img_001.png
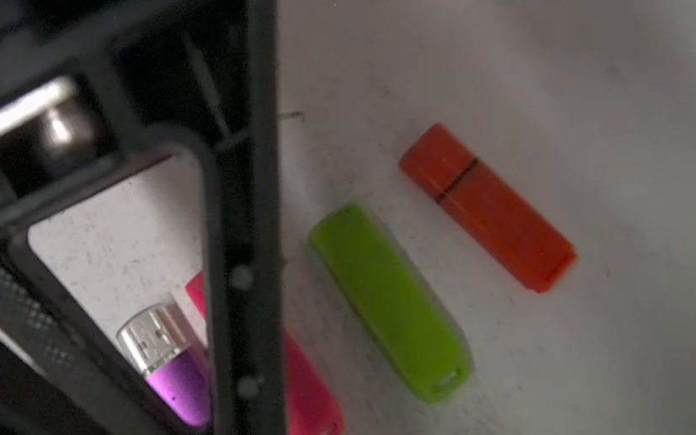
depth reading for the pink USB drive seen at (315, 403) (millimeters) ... 158
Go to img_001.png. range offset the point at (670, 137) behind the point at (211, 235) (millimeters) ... 152
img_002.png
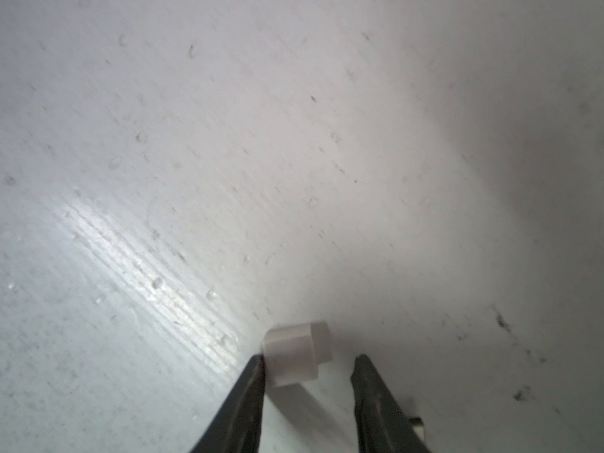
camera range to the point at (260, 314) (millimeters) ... 95
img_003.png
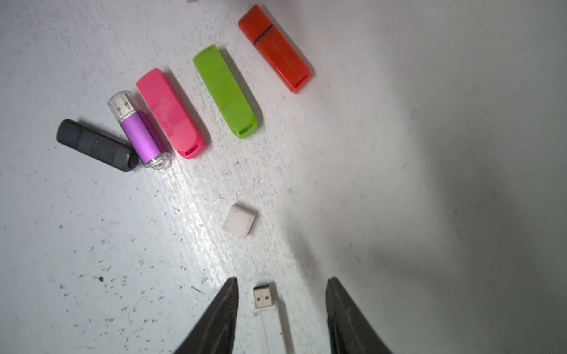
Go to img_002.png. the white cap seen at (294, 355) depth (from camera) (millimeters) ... 91
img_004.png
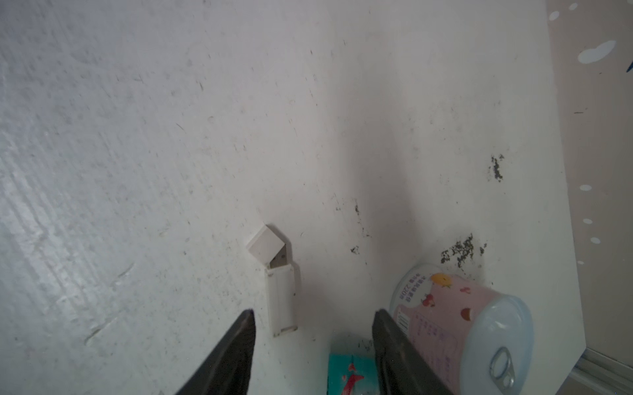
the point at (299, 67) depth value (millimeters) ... 144
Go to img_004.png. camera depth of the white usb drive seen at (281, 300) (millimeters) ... 140
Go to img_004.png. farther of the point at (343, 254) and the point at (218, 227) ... point at (343, 254)
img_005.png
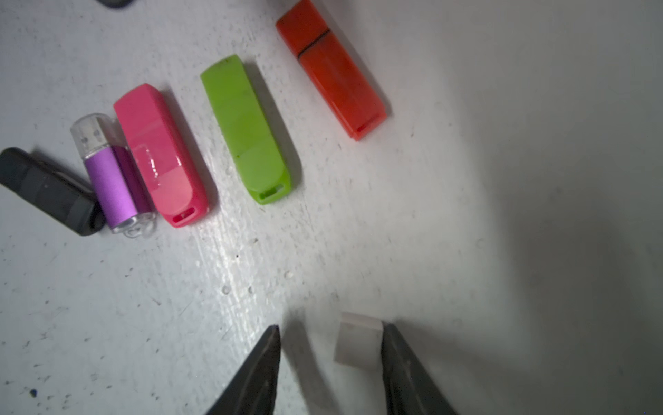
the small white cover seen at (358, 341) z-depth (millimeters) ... 94
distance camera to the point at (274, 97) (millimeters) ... 100
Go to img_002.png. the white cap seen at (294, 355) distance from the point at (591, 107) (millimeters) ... 133
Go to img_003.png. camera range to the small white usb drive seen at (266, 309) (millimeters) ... 140
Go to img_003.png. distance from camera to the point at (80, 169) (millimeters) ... 143
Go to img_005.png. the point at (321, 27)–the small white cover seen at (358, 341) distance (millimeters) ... 117
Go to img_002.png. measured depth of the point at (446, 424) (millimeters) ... 97
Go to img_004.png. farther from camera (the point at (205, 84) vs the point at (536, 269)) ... point at (536, 269)
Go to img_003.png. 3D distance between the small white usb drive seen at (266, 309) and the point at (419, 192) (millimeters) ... 130
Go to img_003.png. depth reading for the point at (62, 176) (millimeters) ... 144
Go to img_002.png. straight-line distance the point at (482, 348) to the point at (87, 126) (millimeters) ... 160
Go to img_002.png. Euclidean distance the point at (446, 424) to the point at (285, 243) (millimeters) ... 91
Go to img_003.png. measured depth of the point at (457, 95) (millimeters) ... 132
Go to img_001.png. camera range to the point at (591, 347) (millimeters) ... 187
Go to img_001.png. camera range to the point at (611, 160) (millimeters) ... 206
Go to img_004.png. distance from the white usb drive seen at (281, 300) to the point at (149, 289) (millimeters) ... 72
